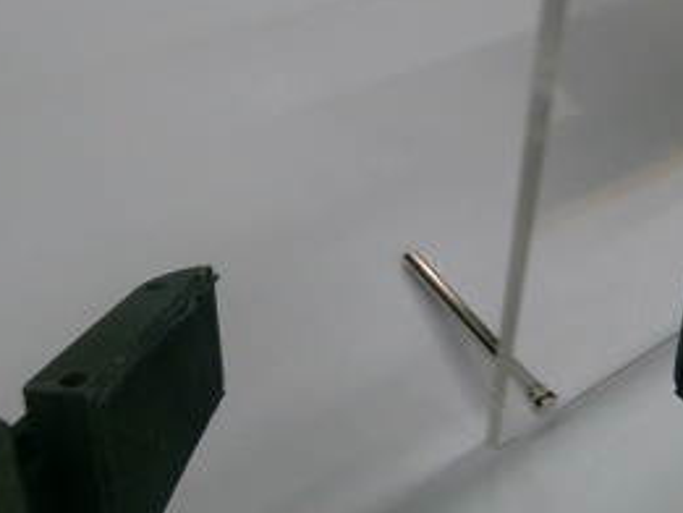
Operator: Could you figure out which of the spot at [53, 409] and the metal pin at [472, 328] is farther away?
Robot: the metal pin at [472, 328]
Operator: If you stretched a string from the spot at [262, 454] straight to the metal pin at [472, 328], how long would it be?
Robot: about 7.4 cm
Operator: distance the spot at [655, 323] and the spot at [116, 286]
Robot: about 17.9 cm
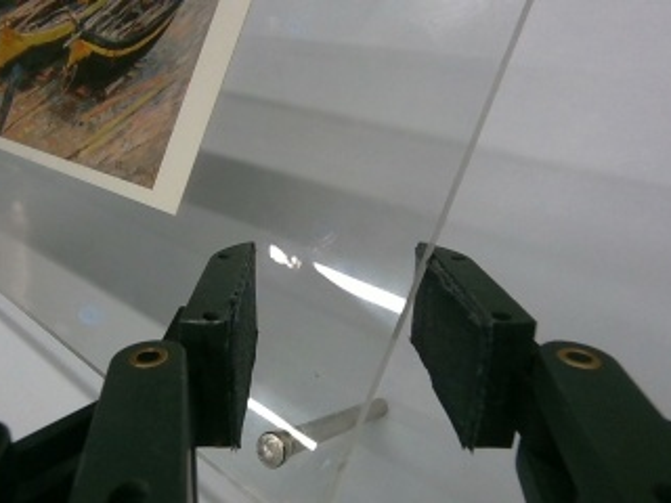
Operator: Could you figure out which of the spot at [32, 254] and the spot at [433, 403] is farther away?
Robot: the spot at [32, 254]
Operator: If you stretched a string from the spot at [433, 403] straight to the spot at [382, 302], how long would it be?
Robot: about 4.3 cm
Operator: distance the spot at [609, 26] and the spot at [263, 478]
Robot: about 30.5 cm
